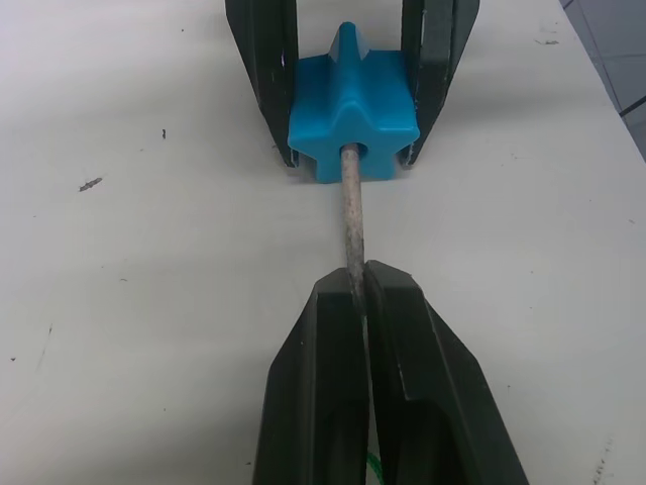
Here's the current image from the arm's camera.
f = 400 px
> Range to the blue block near (350, 115) (millimetres)? Use a full sentence.
The distance between the lens and the blue block near (350, 115) is 92 mm.
> Range to pixel (368, 269) (millimetres)? Use a full sentence.
The distance between the lens and pixel (368, 269) is 91 mm.
> Range to pixel (157, 122) (millimetres)? Use a full sentence.
The distance between the lens and pixel (157, 122) is 128 mm.
> Range to pixel (144, 408) (millimetres)? Use a full sentence.
The distance between the lens and pixel (144, 408) is 90 mm.
> Range to pixel (5, 418) (millimetres)? Use a full sentence.
The distance between the lens and pixel (5, 418) is 93 mm.
